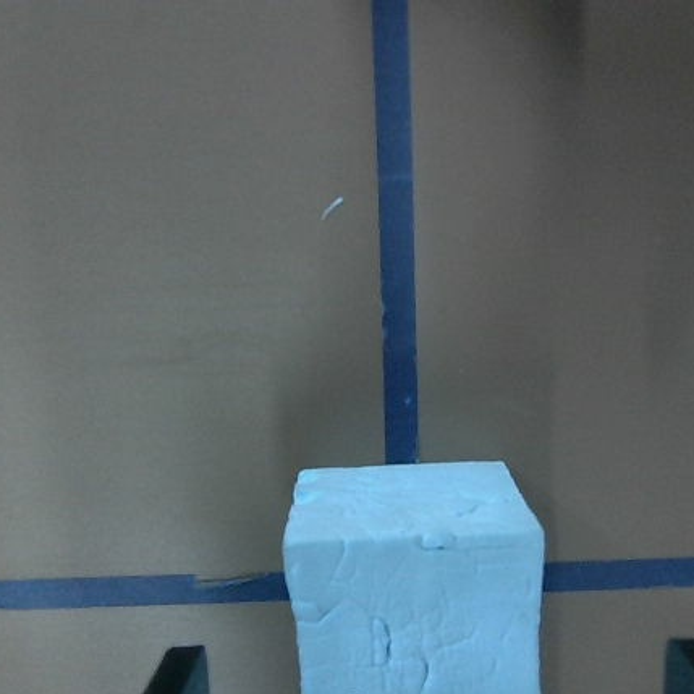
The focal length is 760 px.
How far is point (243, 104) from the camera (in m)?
0.212
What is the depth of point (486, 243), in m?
0.221
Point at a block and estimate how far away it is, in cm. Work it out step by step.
Position in the image: (413, 562)
Endpoints: (296, 624), (539, 613)
Apparent size = sqrt((539 - 296)^2 + (624 - 613)^2) = 243 px
True size: about 6.1 cm
Depth = focal length * true size / apparent size = 760 * 6.1 / 243 = 19.1 cm
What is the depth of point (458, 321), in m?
0.225
